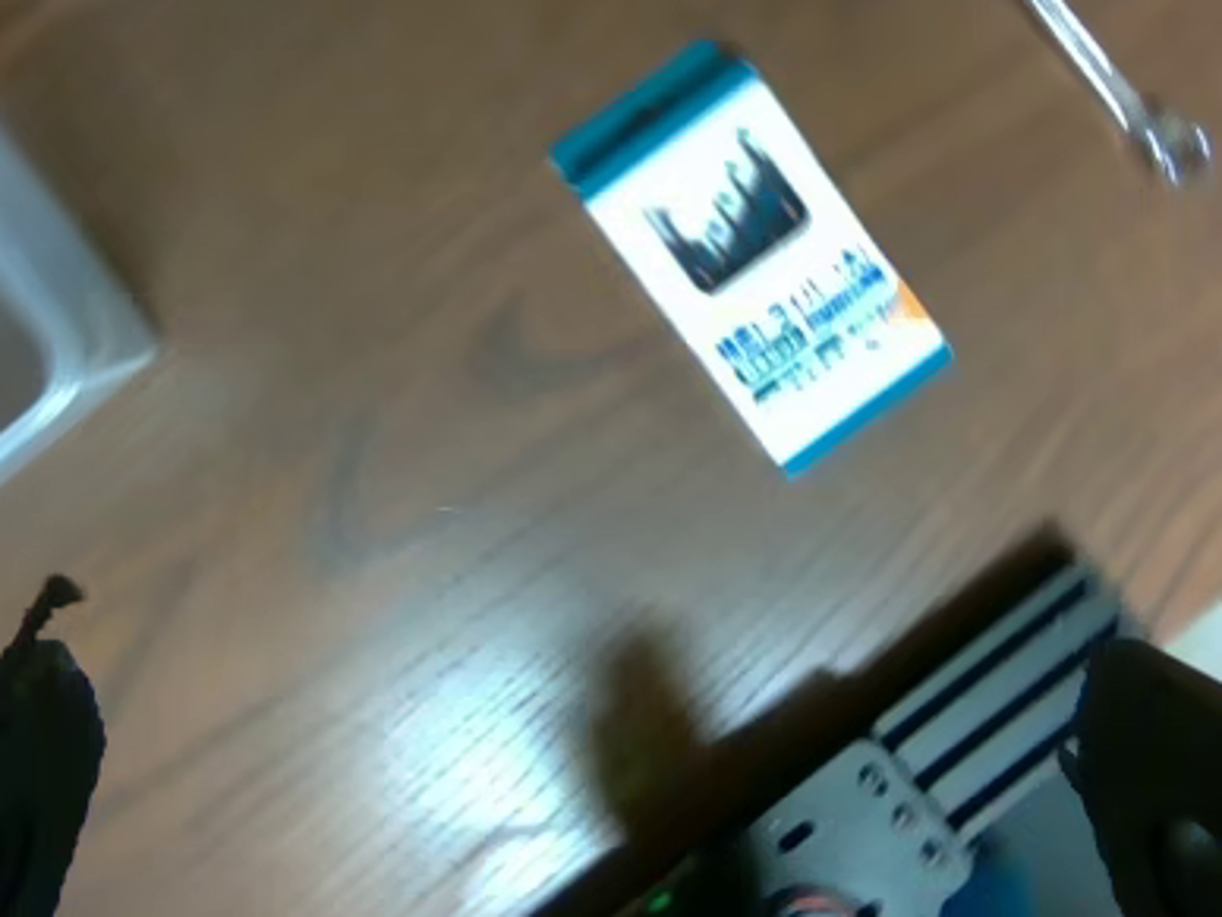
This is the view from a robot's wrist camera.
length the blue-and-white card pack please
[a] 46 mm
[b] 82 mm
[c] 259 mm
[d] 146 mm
[d]
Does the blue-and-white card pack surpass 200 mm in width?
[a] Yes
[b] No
[b]
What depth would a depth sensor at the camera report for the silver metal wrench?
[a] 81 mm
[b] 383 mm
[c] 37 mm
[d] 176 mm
[b]
